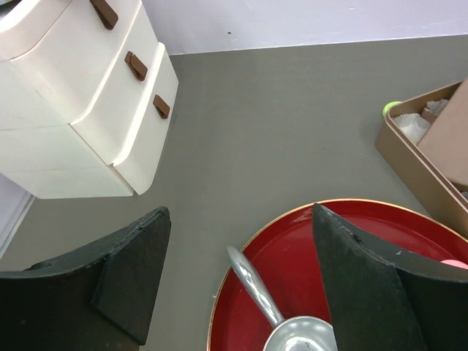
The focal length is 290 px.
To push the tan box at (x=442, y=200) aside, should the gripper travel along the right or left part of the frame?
right

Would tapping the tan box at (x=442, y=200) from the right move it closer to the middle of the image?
yes

